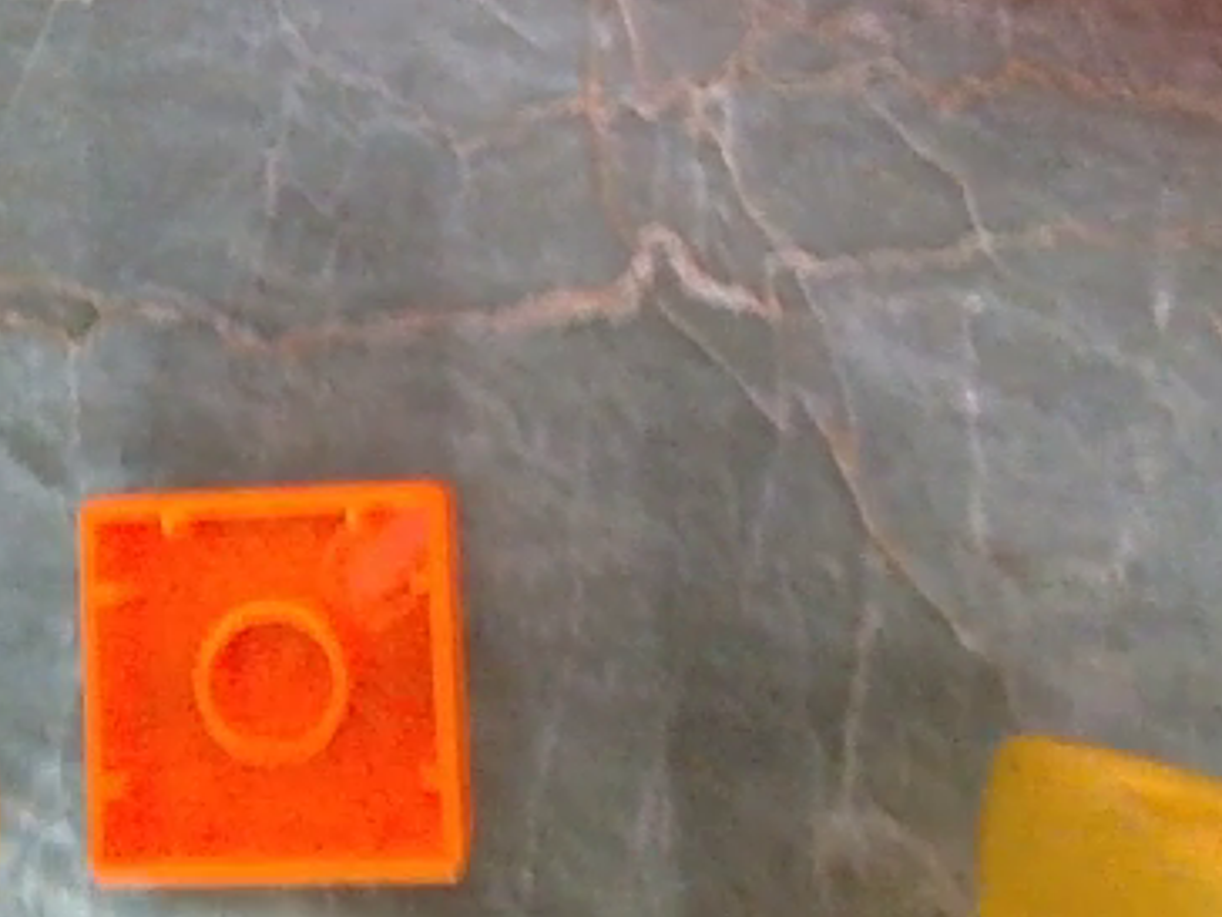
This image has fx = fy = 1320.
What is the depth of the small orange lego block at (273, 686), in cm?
10.7
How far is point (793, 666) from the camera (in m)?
0.118
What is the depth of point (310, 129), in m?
0.128
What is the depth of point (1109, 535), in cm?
11.6
